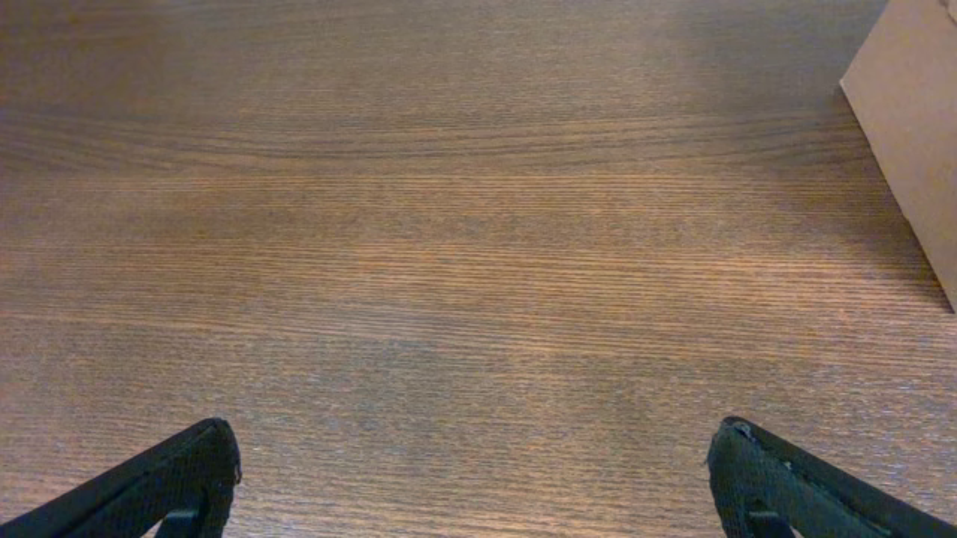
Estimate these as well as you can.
Q1. What's the range from the camera to the box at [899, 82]? Use inches. Digits only.
A1. 8.1

Q2. What's the image-vertical offset of the box from the gripper's line in the wrist camera? Use inches. Digits only. Count down as positive.
A2. -2.1

Q3. Tell me which way, left or right, the TCP should go for the box.
A3. right

